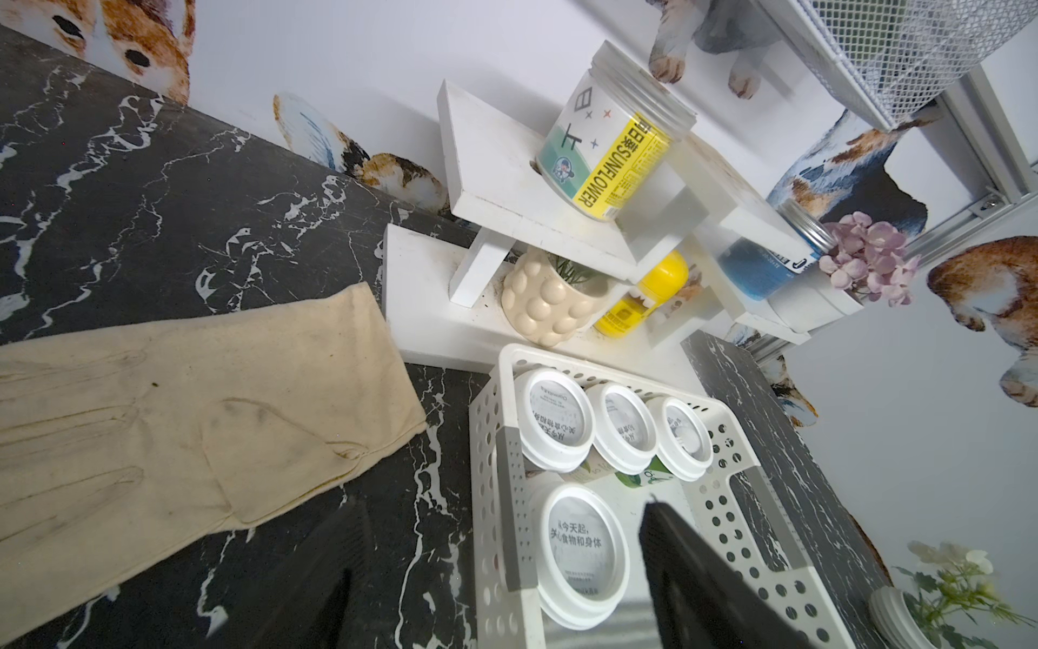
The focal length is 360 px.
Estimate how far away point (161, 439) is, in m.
0.19
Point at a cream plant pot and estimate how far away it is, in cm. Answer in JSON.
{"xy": [549, 309], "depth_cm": 35.4}
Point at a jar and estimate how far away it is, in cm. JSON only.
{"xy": [618, 127], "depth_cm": 24.0}
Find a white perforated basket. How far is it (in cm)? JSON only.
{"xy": [791, 591], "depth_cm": 32.3}
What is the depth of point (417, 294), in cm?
34.5
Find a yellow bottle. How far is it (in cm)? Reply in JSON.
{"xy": [665, 280], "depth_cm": 41.6}
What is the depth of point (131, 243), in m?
0.25
